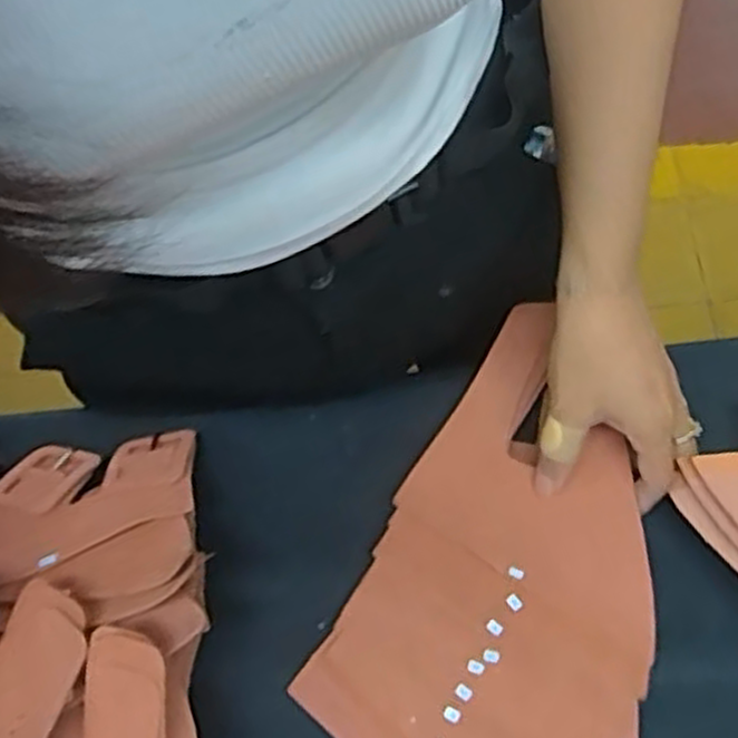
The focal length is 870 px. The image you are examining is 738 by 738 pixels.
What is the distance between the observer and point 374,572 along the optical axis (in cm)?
48.8

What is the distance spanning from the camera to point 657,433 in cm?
43.9

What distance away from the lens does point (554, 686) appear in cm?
44.7

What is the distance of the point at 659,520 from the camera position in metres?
0.467

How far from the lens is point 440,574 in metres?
0.476

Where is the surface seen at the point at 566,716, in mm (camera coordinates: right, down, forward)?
(100, 173, 442)

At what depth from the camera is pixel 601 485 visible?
1.555 feet

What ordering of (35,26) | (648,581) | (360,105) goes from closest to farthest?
(35,26), (360,105), (648,581)

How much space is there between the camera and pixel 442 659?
0.466 metres

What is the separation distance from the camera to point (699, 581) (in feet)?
1.502

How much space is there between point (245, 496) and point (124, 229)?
12.22 inches

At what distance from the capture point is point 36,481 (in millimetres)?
542

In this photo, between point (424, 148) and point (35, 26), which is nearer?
point (35, 26)

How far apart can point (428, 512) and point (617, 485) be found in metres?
0.105

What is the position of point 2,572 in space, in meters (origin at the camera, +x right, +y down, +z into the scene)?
(-0.188, 0.104, 0.493)

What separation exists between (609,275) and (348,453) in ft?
0.656

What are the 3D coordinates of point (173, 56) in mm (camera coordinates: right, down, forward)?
(-49, -79, 220)

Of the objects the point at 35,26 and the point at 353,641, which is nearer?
the point at 35,26

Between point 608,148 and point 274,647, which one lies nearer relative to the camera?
point 608,148

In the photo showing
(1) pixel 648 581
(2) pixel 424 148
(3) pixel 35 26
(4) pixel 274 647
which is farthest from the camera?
(4) pixel 274 647

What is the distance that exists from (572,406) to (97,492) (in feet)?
0.892

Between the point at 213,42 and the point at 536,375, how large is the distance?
1.127 feet

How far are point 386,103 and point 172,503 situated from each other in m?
0.264
